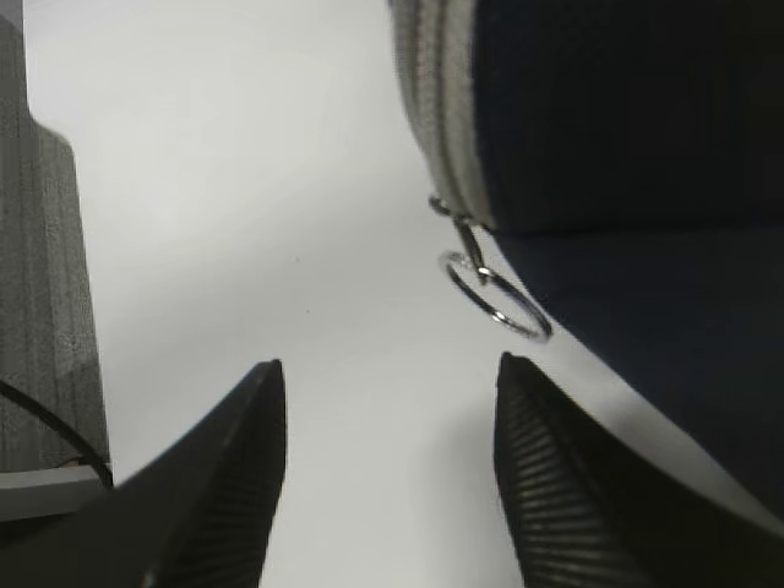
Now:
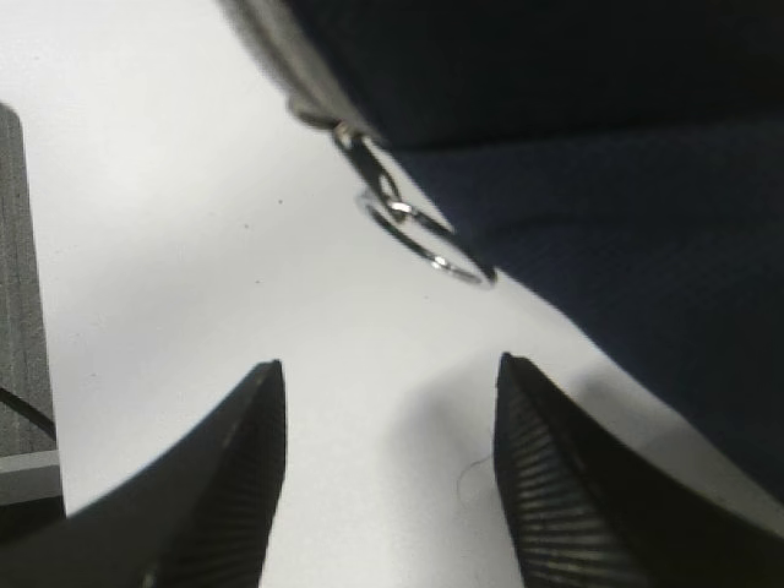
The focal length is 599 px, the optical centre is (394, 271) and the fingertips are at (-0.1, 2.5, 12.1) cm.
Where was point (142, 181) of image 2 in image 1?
[194, 216]
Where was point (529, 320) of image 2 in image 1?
[576, 372]
